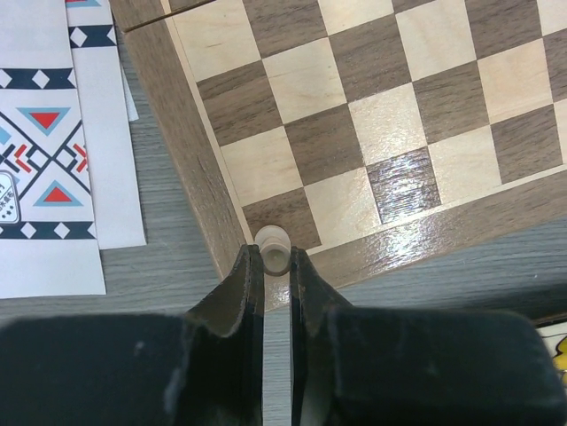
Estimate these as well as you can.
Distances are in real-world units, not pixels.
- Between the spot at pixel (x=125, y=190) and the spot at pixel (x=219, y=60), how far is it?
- approximately 8.5 centimetres
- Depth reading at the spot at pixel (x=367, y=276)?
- approximately 17.4 centimetres
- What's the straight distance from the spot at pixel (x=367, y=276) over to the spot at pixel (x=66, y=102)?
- approximately 17.5 centimetres
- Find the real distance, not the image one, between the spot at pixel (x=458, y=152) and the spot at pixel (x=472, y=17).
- approximately 5.8 centimetres
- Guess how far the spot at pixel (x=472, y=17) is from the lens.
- approximately 15.1 centimetres
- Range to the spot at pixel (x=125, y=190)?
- approximately 18.4 centimetres
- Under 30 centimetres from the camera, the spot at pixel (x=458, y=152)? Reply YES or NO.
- YES
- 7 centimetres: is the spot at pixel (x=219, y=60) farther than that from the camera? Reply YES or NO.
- YES
